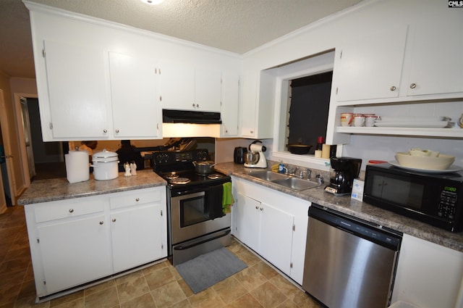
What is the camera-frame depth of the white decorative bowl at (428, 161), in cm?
126.4
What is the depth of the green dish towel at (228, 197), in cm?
240.2
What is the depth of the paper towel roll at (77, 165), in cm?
196.6
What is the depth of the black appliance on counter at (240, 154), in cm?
305.5
